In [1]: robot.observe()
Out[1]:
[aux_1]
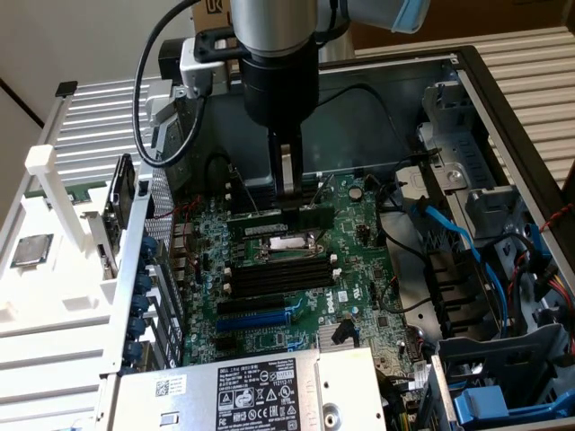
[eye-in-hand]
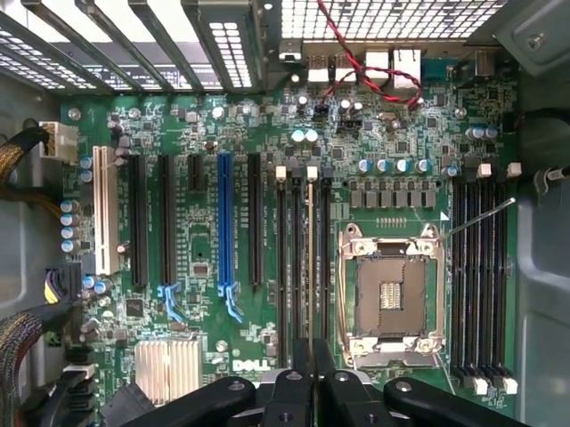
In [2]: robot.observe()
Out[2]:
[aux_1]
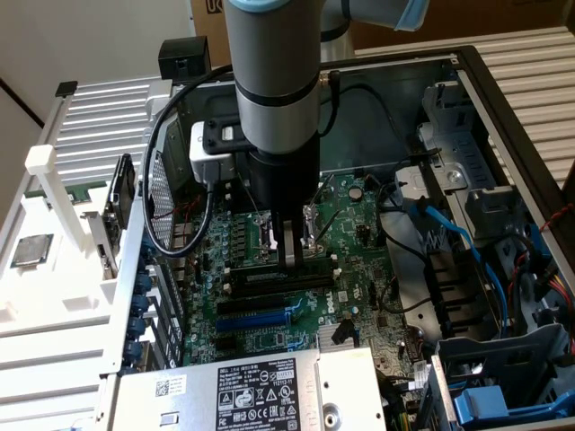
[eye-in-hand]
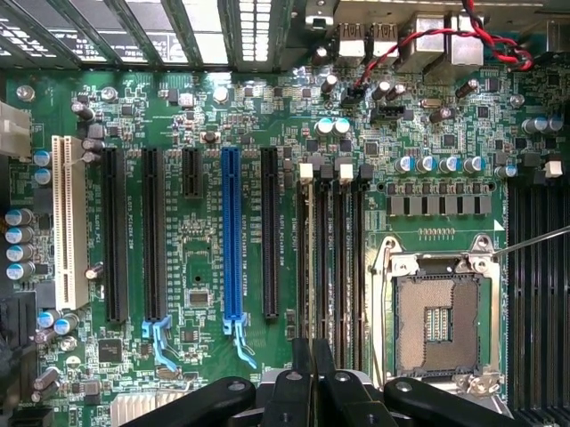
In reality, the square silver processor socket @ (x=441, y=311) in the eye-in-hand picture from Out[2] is 48 mm wide.
